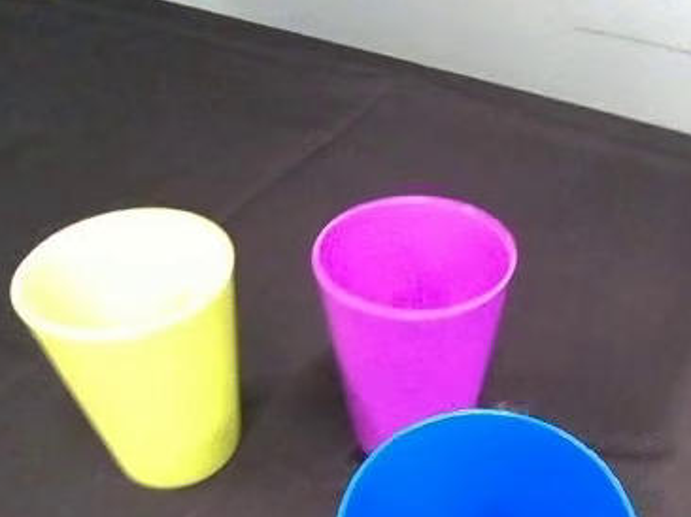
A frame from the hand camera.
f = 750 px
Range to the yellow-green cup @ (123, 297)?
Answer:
25.6 cm.
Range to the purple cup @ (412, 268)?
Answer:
27.4 cm.
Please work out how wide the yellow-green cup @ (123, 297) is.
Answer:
5.9 cm.
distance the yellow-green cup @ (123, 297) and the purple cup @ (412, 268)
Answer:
10.2 cm.
